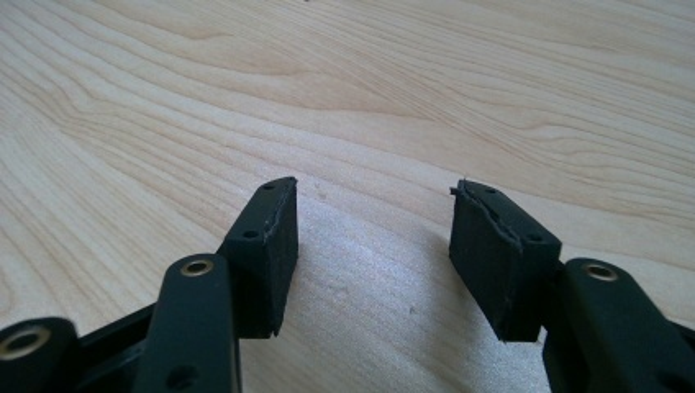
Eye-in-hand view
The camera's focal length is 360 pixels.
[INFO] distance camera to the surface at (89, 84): 6 in
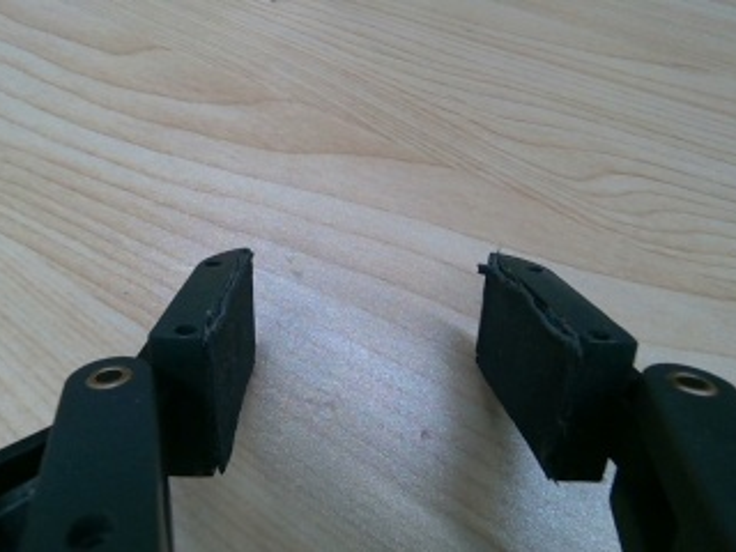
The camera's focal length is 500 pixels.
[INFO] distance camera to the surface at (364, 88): 6 in
